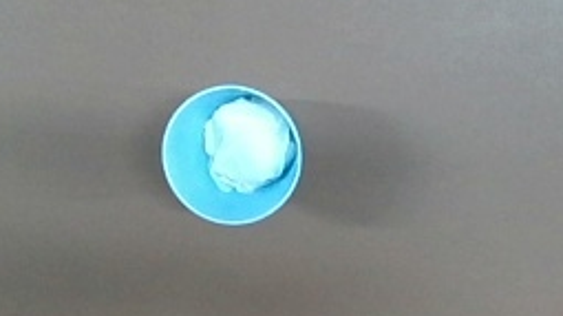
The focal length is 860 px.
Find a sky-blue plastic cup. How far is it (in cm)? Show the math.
Location: (184, 149)
Edge pixels: (162, 154), (301, 154)
Size in pixels = 301 − 162 = 139 px
Physical size ≈ 8.1 cm
Distance = focal length × physical size / size in pixels = 860 × 8.1 / 139 = 50.1 cm
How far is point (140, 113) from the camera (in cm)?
54.1
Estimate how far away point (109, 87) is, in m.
0.539
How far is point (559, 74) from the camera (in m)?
0.530
